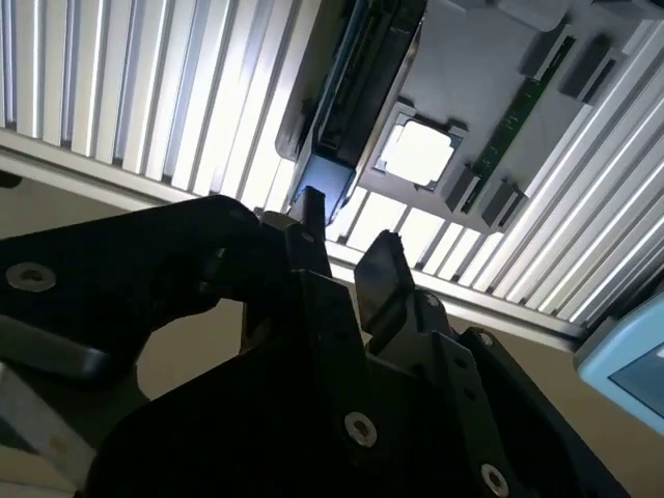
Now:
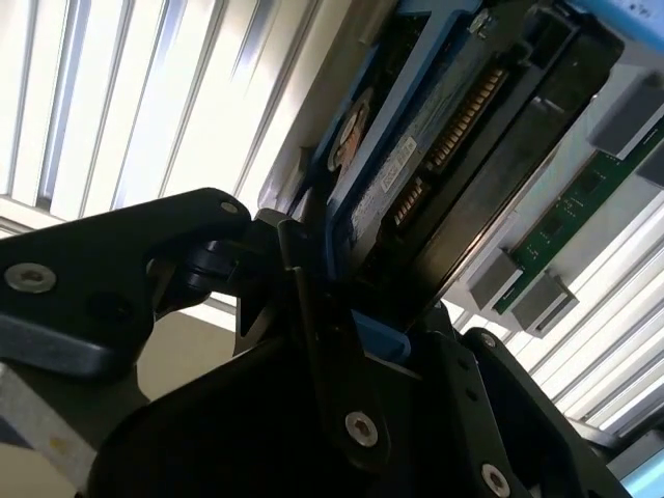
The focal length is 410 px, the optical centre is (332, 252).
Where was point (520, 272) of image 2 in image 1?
[477, 178]
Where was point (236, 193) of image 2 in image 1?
[258, 142]
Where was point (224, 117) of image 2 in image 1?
[245, 85]
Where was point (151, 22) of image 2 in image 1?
[188, 21]
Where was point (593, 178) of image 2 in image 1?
[523, 98]
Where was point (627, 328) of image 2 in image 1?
[580, 224]
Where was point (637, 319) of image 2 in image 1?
[587, 215]
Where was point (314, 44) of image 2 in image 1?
[304, 22]
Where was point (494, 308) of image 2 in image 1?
[462, 210]
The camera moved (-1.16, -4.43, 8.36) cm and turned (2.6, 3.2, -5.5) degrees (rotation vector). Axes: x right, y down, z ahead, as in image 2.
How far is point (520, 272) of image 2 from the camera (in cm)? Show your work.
In image 1: (477, 178)
Lens distortion: small
Corrected for the turn = (477, 178) rotated by (-2.6, -3.2, 5.5) degrees = (456, 211)
Shift in x = 456 - 520 = -64 px
Pixels from centre = 456 - 332 = 124 px
Depth = (focal length * move right - pixels from centre * move ahead) / shift = (410 * (-1.16) - 124 * 8.36) / (-64) = (-475.6 - 1036.64) / (-64) = -1512.24 / (-64) = 23.6 cm
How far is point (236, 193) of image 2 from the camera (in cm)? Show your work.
In image 1: (258, 142)
Lens distortion: small
Corrected for the turn = (258, 142) rotated by (-2.6, -3.2, 5.5) degrees = (245, 153)
Shift in y = 153 - 193 = -40 px
Pixels from centre = 153 - 252 = -99 px
Depth = (focal length * move down - pixels from centre * move ahead) / shift = (410 * (-4.43) - (-99) * 8.36) / (-40) = (-1816.3 - (-827.64)) / (-40) = -988.66 / (-40) = 24.7 cm
